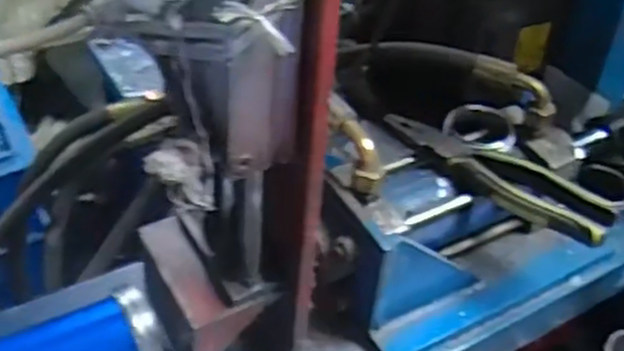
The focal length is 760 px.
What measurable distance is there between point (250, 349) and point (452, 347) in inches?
6.11

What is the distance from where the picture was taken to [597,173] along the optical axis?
72.6 centimetres

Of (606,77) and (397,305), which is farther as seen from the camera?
(606,77)

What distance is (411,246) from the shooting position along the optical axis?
0.538 meters

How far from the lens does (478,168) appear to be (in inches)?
23.07

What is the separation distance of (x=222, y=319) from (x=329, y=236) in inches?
4.27

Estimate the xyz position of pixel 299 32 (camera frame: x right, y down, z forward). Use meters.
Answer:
(-0.006, -0.071, 0.375)

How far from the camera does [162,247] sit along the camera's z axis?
52.2 cm

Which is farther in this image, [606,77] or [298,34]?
[606,77]

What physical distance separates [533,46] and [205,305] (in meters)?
0.437

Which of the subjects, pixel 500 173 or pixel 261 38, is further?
pixel 500 173

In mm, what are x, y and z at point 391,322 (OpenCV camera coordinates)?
(61, 113, 588)

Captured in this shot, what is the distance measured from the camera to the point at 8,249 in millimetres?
834

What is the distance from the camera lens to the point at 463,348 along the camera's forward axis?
59.4cm

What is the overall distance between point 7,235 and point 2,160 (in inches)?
3.65

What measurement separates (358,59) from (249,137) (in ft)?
0.821

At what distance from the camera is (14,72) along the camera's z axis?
1.222 meters

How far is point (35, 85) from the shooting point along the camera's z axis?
1.242m

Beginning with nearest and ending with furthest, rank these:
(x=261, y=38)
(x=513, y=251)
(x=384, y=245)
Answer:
(x=261, y=38), (x=384, y=245), (x=513, y=251)

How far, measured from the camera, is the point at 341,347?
588 millimetres

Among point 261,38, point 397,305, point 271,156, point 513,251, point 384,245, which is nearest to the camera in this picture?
point 261,38

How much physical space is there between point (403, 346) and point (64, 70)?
84.8 cm

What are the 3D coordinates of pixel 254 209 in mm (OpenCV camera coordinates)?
(-34, 20, 458)
